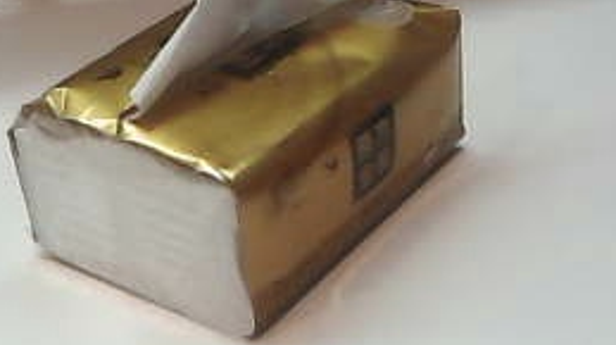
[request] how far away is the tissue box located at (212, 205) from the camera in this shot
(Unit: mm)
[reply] The tissue box located at (212, 205) is at a depth of 311 mm.
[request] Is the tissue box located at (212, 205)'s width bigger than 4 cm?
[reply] Yes.
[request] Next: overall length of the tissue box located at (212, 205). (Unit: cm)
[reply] The actual length of the tissue box located at (212, 205) is close to 15.5 cm.
